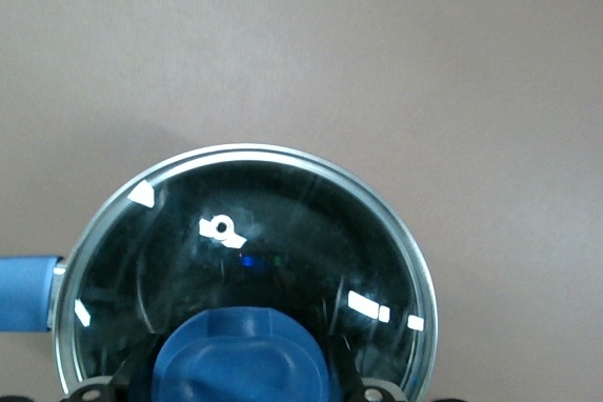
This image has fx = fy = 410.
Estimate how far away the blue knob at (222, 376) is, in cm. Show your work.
Real size ≈ 5.8 cm
Edges: (152, 376), (330, 376)
Size in pixels = 330 - 152 = 178 px
Distance from the camera = focal length × real size / size in pixels = 410 × 5.8 / 178 = 13.4 cm
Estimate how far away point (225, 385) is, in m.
0.13
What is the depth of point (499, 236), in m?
0.27
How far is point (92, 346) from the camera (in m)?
0.17
